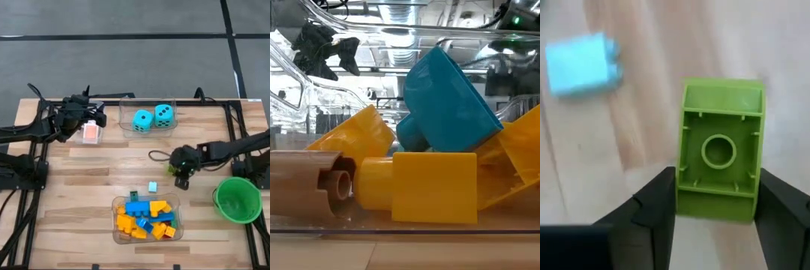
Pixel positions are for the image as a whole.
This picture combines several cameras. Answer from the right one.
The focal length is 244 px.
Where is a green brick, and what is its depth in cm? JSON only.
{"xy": [721, 151], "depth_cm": 9.7}
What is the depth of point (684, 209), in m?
0.10
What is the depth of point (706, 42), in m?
0.16
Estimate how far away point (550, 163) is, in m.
0.16
